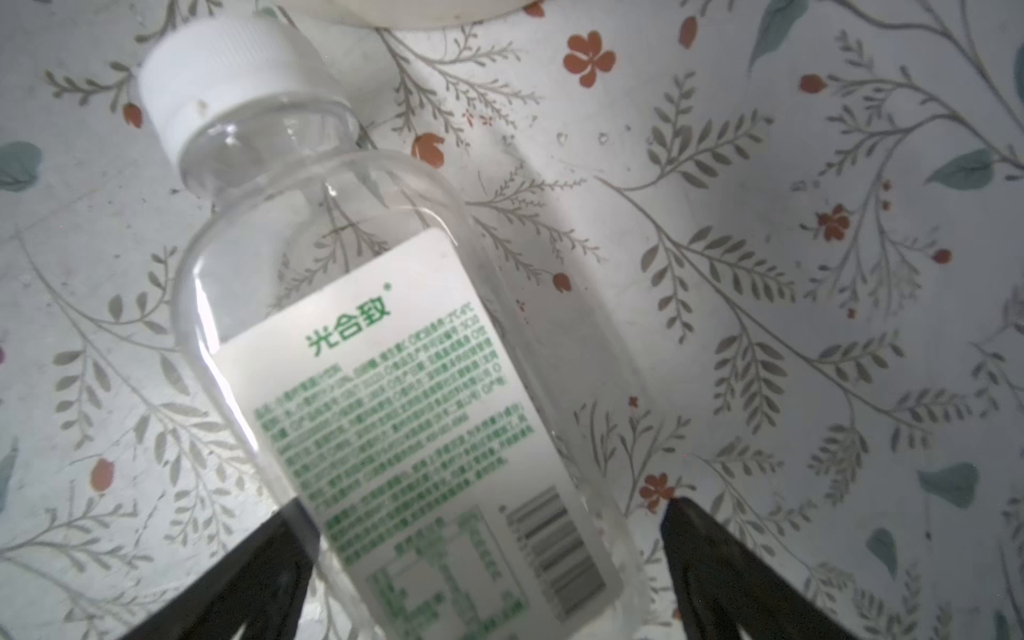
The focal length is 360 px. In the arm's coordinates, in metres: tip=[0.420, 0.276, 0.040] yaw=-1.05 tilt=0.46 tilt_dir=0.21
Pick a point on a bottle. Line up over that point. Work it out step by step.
Bottle: pixel (364, 381)
Spot straight below the gripper: (498, 518)
Offset right in the picture ~ -0.031 m
Offset up in the picture ~ 0.038 m
Picture right, in the arm's axes = (cos(yaw), sin(yaw)) = (cos(-1.05), sin(-1.05)) = (0.498, -0.867)
Picture up, in the arm's axes = (-sin(yaw), cos(yaw)) = (0.867, 0.498)
Move = offset right * picture right + offset up * picture up = -0.031 * (0.498, -0.867) + 0.038 * (0.867, 0.498) = (0.018, 0.046) m
New position = tip + move = (0.420, 0.276) + (0.018, 0.046) = (0.438, 0.322) m
Length of the move = sqrt(0.018**2 + 0.046**2) = 0.049 m
Lined up to begin with (within 0.02 m)? 0.049 >= 0.02, so no
